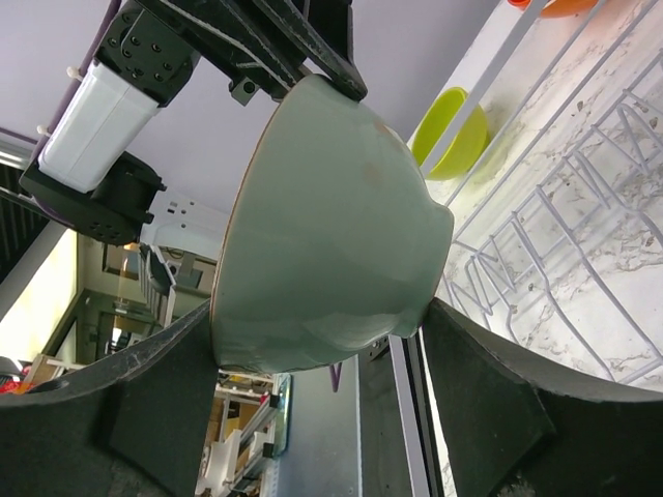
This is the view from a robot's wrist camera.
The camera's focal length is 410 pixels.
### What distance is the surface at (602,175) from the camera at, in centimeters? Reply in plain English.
The camera is 31.3 centimetres from the surface at (602,175).

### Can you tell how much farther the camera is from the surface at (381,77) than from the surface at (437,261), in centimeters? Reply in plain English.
56.2 centimetres, approximately.

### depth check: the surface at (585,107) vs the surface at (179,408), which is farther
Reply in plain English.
Probably the surface at (585,107).

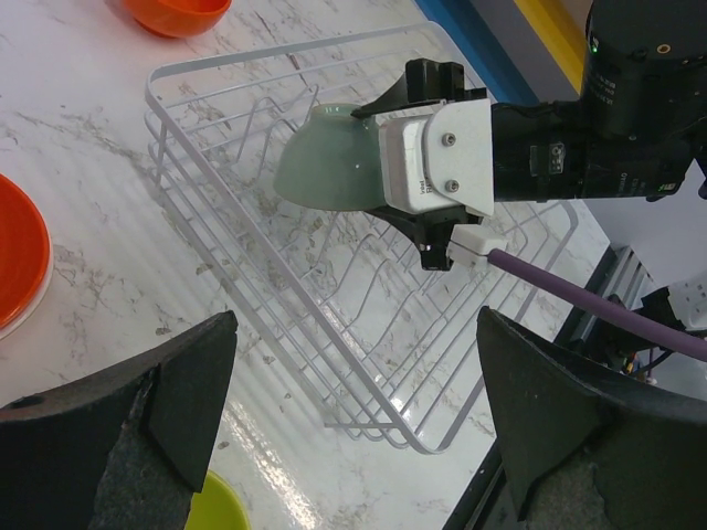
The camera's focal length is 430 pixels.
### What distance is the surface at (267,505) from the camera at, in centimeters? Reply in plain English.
The camera is 31.3 centimetres from the surface at (267,505).

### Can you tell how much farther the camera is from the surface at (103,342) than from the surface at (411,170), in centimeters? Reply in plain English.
10.9 centimetres, approximately.

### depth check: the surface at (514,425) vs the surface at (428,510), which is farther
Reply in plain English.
Probably the surface at (428,510).

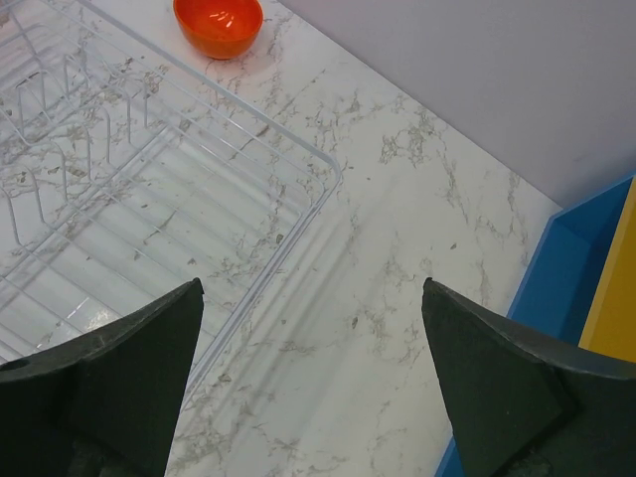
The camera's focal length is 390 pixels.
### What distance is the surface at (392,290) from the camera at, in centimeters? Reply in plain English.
The camera is 46.3 centimetres from the surface at (392,290).

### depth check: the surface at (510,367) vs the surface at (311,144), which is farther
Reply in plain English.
Probably the surface at (311,144).

